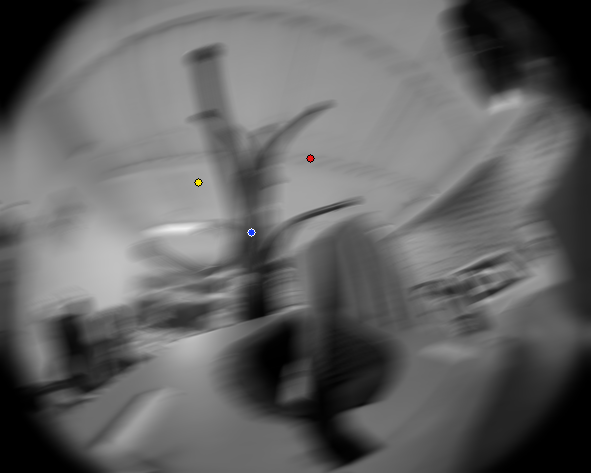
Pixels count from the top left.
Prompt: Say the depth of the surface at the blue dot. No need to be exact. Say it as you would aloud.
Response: Sixteen centimetres.

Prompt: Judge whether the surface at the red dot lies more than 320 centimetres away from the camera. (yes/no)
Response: No.

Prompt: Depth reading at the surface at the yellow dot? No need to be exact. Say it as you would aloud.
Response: One hundred sixty-six centimetres.

